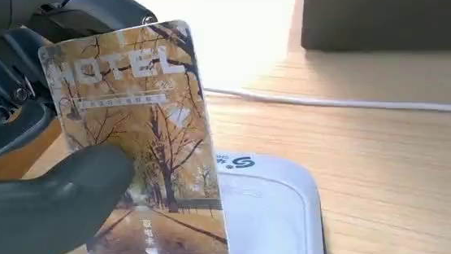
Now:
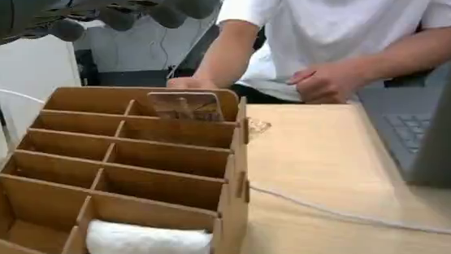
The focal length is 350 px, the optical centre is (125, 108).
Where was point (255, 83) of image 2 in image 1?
out of view
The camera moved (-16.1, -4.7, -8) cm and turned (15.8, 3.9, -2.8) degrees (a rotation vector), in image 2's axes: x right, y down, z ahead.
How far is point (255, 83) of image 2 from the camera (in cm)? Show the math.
Same point in image 1: out of view, so can't triangulate
Depth by eye: about 94.1 cm
